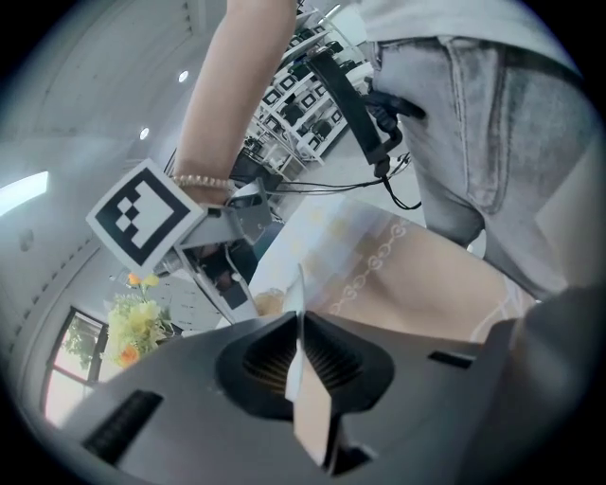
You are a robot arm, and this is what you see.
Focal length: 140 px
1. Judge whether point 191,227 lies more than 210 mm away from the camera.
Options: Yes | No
No
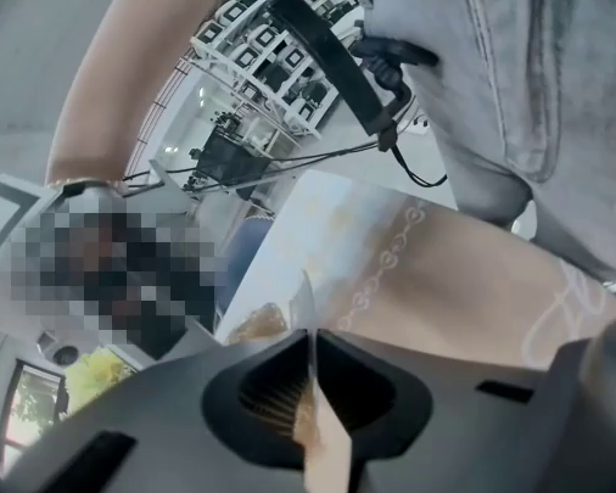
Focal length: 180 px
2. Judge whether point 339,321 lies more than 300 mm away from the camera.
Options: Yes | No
No
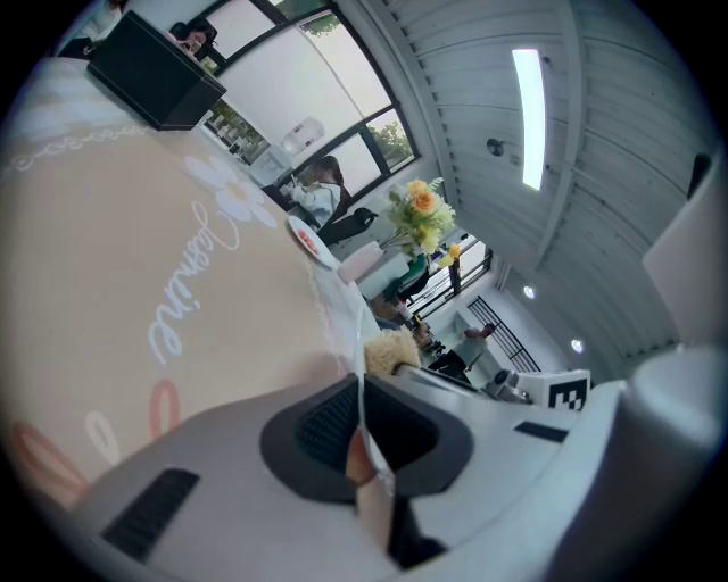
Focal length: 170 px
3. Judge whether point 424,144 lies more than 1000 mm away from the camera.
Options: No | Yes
Yes
